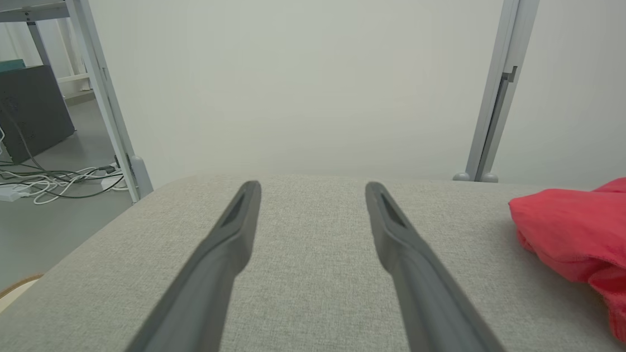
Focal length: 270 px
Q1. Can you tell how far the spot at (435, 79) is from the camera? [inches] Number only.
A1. 23.9

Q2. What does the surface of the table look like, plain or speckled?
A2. Finely speckled grey

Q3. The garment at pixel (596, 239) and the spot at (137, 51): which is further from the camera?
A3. spot at (137, 51)

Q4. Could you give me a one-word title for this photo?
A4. Workspace

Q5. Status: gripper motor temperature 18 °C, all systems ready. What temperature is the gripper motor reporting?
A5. The gripper motor is reporting 18 °C.

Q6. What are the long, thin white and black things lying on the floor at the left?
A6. Tangled cables

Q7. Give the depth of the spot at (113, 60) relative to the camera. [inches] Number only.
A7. 29.2

